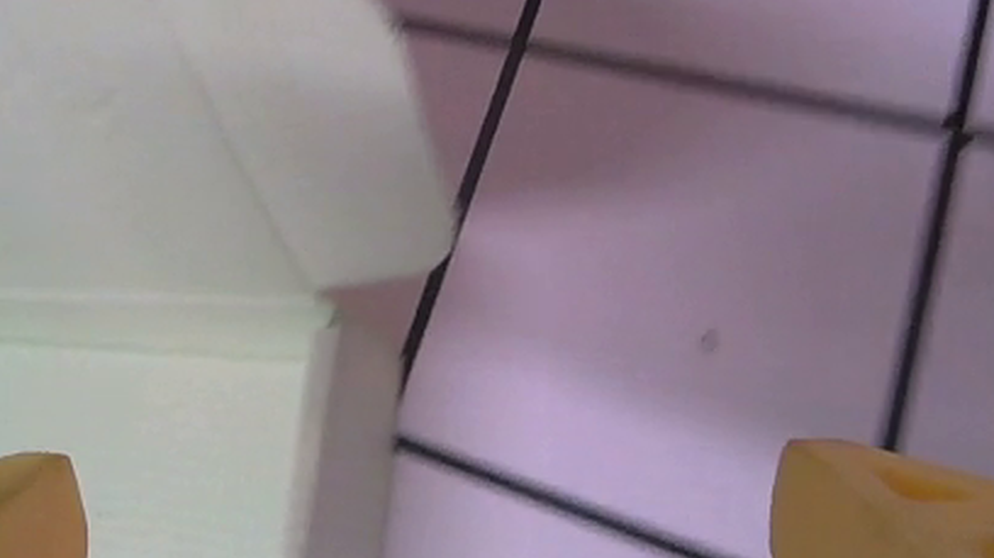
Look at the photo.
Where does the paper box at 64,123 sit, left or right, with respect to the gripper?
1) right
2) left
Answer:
2
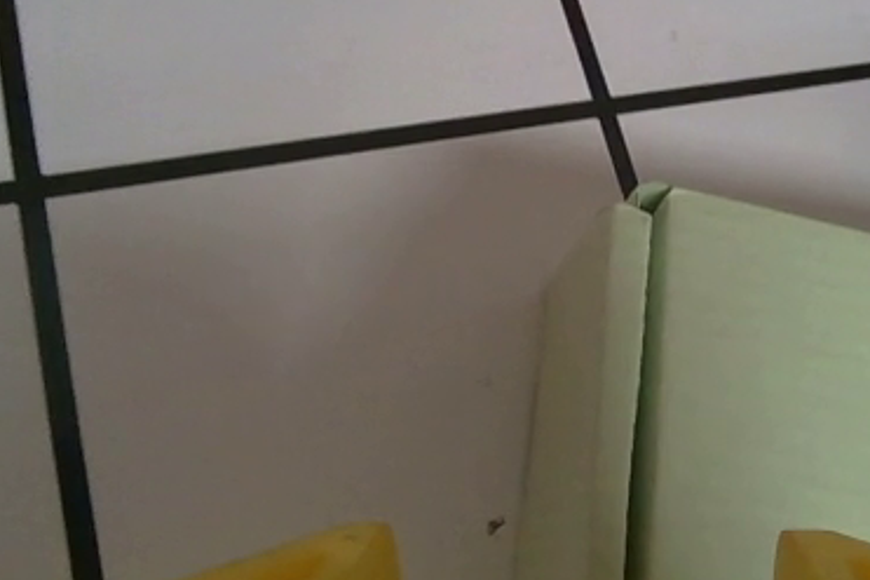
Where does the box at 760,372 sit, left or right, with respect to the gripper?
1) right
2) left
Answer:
1
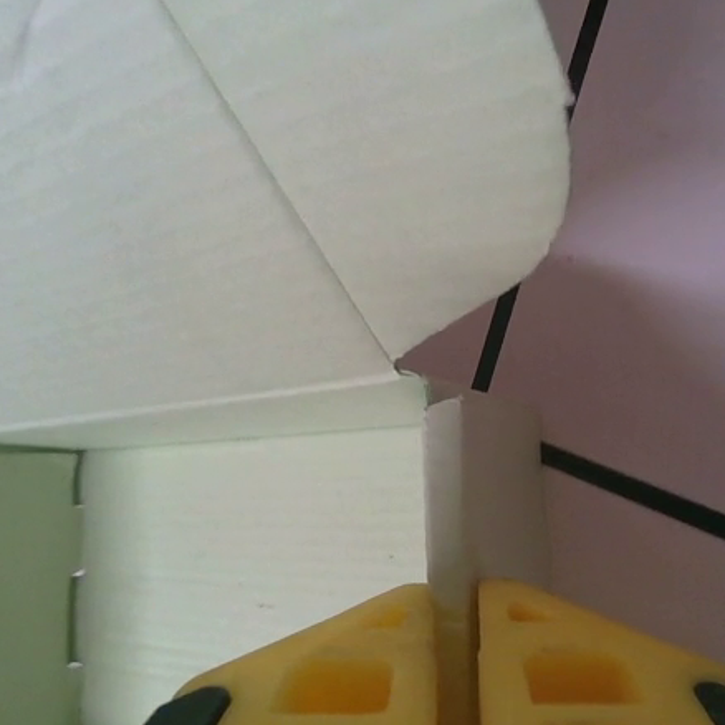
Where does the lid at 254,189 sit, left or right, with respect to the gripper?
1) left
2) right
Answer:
1
